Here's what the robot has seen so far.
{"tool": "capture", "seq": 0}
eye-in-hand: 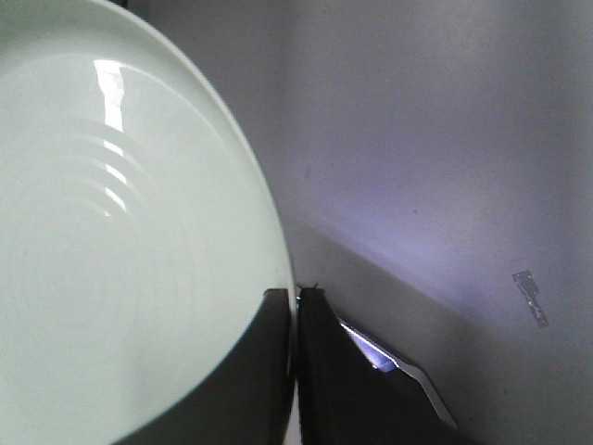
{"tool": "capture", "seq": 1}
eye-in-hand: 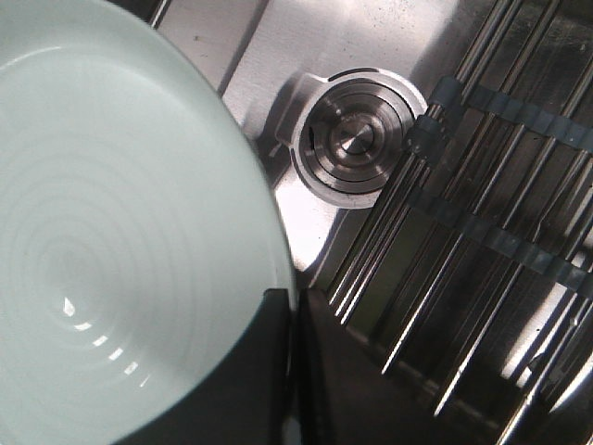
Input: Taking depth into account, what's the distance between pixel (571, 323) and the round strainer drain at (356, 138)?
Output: Roughly 24.9 cm
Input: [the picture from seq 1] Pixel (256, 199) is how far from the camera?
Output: Roughly 13.3 cm
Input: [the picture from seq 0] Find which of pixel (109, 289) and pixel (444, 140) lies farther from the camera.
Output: Pixel (444, 140)
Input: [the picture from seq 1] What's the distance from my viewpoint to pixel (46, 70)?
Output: Roughly 15.8 cm
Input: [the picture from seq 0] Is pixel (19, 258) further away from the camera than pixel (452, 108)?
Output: No
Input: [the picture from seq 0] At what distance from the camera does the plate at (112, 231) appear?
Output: Roughly 15.0 cm
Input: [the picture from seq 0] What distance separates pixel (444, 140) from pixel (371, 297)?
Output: Roughly 39.7 cm
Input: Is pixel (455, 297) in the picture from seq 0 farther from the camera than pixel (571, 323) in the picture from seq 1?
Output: Yes
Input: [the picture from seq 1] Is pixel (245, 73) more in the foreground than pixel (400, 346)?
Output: No
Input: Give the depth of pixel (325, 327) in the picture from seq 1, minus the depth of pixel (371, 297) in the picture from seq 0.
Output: -97.7 cm
